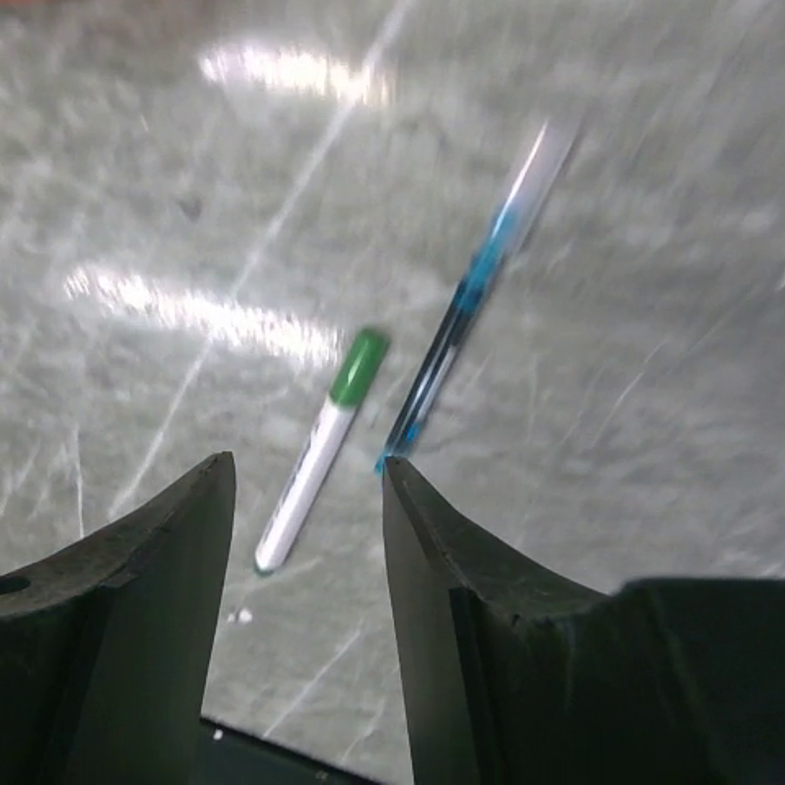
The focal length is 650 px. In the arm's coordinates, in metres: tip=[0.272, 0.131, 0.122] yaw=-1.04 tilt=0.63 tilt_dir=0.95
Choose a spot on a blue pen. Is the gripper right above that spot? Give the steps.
Blue pen: at (538, 170)
Where the gripper would land: (399, 354)
Offset right in the picture ≈ 0.047 m
Offset up in the picture ≈ 0.068 m
Picture right, in the arm's axes = (cos(yaw), sin(yaw)) = (cos(-1.04), sin(-1.04)) = (0.506, -0.862)
Picture up, in the arm's axes = (-sin(yaw), cos(yaw)) = (0.862, 0.506)
Move = offset right × picture right + offset up × picture up = 0.047 × (0.506, -0.862) + 0.068 × (0.862, 0.506) = (0.082, -0.006) m
Target = tip + move = (0.272, 0.131) + (0.082, -0.006) = (0.354, 0.125) m
Distance to move = √(0.082² + (-0.006)²) = 0.082 m
Lined up (within 0.02 m)? 0.082 ≥ 0.02, so no
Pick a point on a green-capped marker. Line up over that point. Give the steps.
Green-capped marker: at (368, 350)
Where the gripper would land: (399, 354)
Offset right in the picture ≈ -0.010 m
Offset up in the picture ≈ 0.002 m
Picture right, in the arm's axes = (cos(yaw), sin(yaw)) = (cos(-1.04), sin(-1.04)) = (0.506, -0.862)
Picture up, in the arm's axes = (-sin(yaw), cos(yaw)) = (0.862, 0.506)
Move = offset right × picture right + offset up × picture up = -0.010 × (0.506, -0.862) + 0.002 × (0.862, 0.506) = (-0.003, 0.010) m
Target = tip + move = (0.272, 0.131) + (-0.003, 0.010) = (0.269, 0.141) m
Distance to move = √((-0.003)² + 0.010²) = 0.010 m
Lined up already (within 0.02 m)? 0.010 < 0.02, so yes
